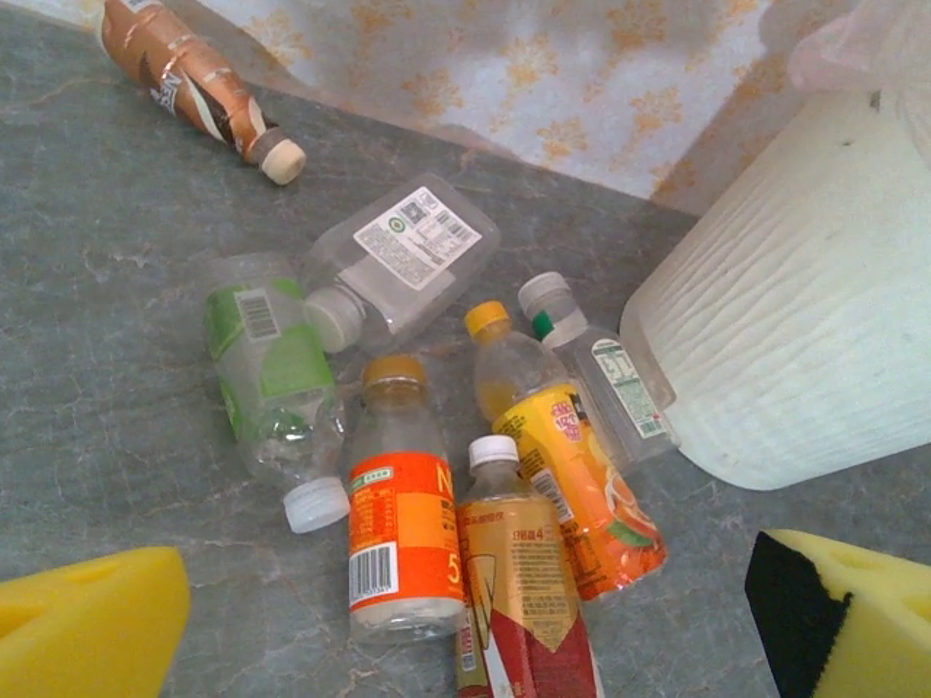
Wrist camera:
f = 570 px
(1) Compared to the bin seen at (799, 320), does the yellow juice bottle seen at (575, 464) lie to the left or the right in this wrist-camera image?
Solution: Left
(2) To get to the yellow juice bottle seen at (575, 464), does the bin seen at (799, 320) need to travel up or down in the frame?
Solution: Down
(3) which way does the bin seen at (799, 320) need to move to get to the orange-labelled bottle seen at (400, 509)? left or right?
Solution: Left
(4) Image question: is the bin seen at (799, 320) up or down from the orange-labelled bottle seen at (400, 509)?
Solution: Up
